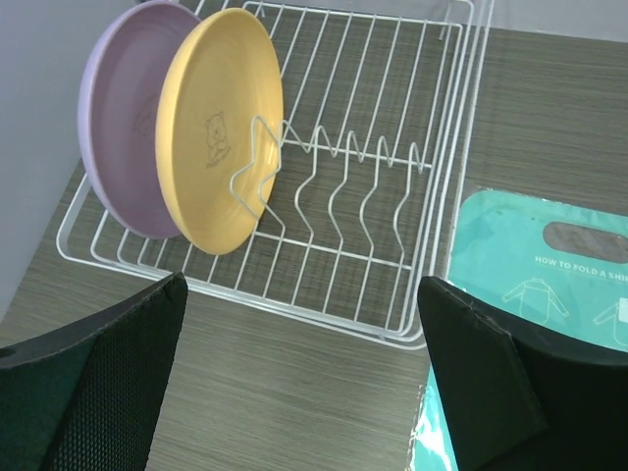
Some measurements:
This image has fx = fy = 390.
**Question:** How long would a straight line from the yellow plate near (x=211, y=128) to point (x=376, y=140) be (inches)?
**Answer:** 7.6 in.

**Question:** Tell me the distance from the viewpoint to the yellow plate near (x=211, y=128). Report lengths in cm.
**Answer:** 32.0 cm.

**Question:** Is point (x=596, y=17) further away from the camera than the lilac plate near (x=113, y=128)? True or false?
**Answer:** True.

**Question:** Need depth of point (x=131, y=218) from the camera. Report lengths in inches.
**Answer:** 12.2 in.

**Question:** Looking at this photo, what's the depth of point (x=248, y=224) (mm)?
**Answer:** 386 mm.

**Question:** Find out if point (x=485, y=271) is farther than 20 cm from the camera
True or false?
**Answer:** True.

